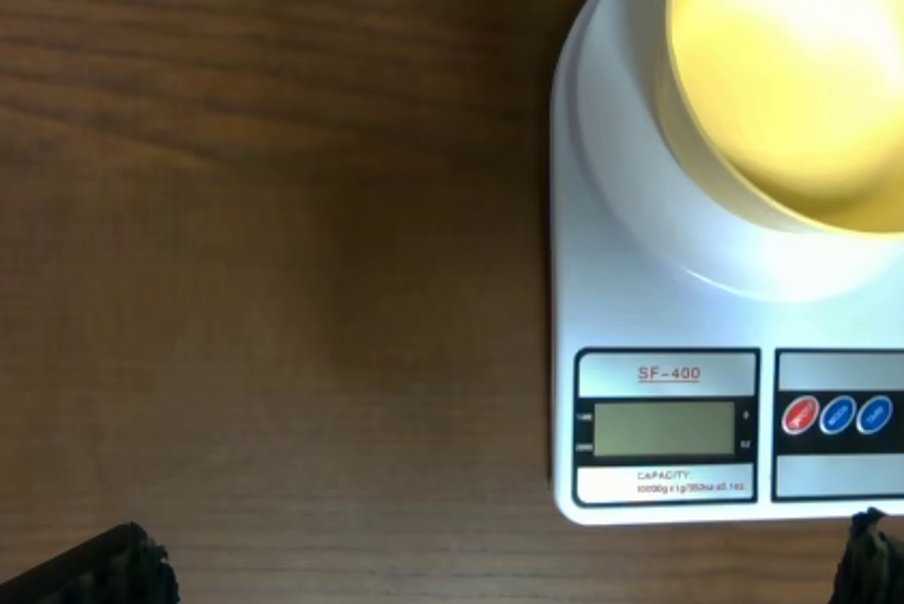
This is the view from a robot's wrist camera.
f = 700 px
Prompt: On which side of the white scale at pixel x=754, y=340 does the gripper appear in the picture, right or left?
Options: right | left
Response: left

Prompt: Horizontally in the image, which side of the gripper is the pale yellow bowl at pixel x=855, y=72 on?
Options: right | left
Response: right

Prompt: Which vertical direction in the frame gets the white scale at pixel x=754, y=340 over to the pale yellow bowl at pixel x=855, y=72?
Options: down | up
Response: up

